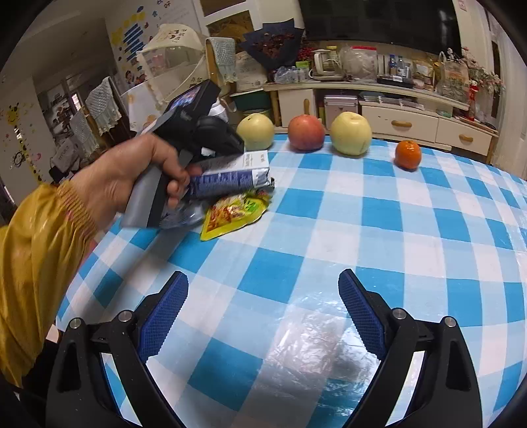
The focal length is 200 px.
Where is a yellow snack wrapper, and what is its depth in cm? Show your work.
Location: (234, 211)
Edges: (203, 223), (269, 200)
Apparent size = √((269 − 203)² + (223 − 200)²) = 70 px
Real size ≈ 9.5 cm
Depth = focal length × real size / apparent size = 200 × 9.5 / 70 = 27.1 cm
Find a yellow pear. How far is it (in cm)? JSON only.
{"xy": [350, 133], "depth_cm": 30.2}
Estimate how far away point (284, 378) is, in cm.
12.8
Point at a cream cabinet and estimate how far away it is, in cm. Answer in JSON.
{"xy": [411, 123], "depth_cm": 94.5}
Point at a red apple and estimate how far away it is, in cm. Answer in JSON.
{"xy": [306, 132], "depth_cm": 34.3}
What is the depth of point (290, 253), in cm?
22.1
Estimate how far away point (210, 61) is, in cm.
99.9
